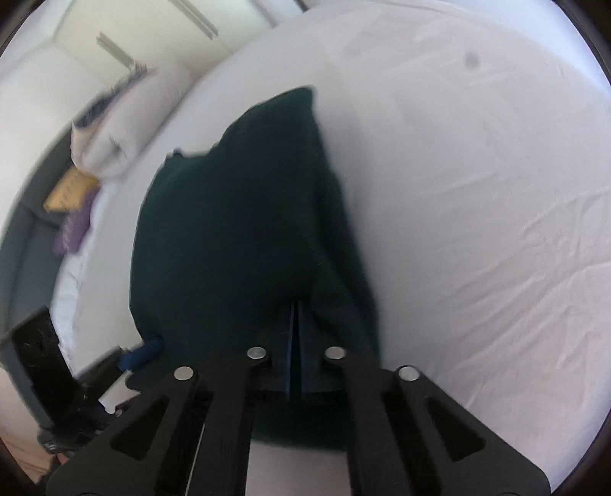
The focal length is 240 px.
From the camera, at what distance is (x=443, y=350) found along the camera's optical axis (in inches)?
3.50

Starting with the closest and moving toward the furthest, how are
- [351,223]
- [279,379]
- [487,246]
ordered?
1. [279,379]
2. [487,246]
3. [351,223]

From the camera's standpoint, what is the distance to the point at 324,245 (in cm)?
12.3

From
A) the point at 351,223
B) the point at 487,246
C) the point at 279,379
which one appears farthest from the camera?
the point at 351,223

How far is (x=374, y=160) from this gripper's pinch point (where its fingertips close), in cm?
11.2

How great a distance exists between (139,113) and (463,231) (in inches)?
41.66

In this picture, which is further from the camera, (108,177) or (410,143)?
(108,177)

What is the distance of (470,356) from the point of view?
0.266 feet

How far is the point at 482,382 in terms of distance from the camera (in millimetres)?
72

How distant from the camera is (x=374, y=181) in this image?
142 mm

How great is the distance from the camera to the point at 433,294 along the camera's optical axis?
10.2 centimetres

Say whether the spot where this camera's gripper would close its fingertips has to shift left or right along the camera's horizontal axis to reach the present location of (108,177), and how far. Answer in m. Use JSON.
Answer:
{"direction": "left", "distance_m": 0.974}

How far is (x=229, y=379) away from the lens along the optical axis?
0.063 metres

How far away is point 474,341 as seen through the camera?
3.25 inches

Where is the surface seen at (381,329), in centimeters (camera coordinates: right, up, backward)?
(4.0, -3.8, -10.8)

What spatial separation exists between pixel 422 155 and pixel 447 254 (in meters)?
0.069

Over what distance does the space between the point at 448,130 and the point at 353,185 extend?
3.24 inches

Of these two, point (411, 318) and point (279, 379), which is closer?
point (279, 379)

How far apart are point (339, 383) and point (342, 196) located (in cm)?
11.0

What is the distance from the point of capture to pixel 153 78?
0.682 m

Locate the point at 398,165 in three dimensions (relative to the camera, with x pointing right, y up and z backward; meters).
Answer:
(0.064, 0.056, -0.137)

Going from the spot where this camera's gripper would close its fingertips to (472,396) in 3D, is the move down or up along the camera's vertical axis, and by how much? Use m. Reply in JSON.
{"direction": "down", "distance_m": 0.031}

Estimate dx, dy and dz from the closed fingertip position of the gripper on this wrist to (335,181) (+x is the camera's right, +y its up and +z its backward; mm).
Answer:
(22, 82, -18)

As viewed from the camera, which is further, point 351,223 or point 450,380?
point 351,223

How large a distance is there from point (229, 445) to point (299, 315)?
0.220 feet

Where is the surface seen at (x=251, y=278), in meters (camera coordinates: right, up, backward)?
(-0.026, -0.014, -0.124)
